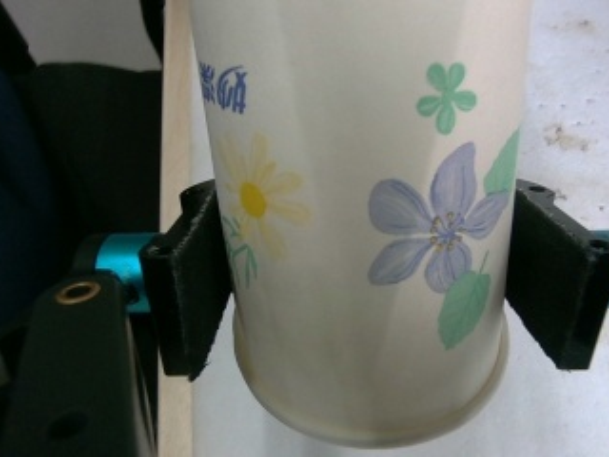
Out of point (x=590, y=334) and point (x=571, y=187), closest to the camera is point (x=590, y=334).
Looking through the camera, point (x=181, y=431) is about 15.0 cm away.
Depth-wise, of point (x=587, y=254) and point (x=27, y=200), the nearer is point (x=587, y=254).
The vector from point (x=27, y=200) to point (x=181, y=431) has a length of 18.1 cm.
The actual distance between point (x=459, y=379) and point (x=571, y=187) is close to 14.3 cm.
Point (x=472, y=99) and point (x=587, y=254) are 3.3 cm apart.
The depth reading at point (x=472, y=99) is 6.2 cm.
